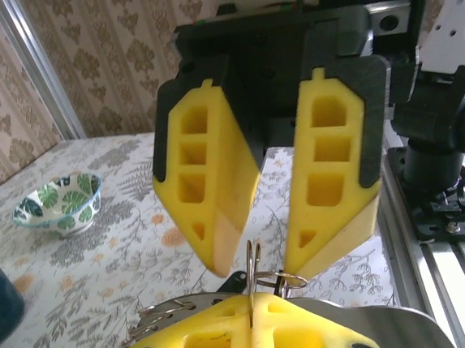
Hey, is the blue mug at column 4, row 306 within 9 inches of your fingertips right now? Reply YES or NO. NO
